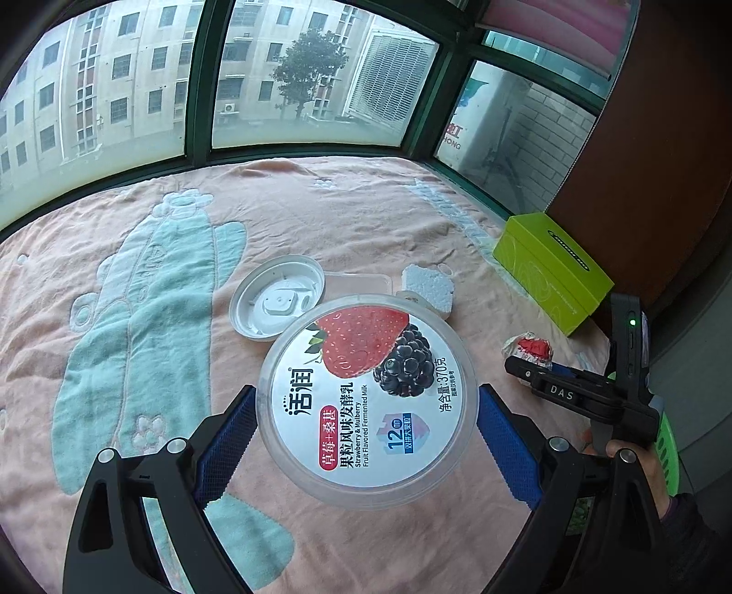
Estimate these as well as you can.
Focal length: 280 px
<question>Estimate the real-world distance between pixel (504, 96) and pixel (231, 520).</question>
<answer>around 49.2 inches</answer>
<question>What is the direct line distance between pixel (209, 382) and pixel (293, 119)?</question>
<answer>around 23.1 inches</answer>
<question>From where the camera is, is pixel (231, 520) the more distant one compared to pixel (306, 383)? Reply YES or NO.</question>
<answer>YES</answer>
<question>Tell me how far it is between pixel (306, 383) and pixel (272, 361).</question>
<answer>around 0.7 inches</answer>
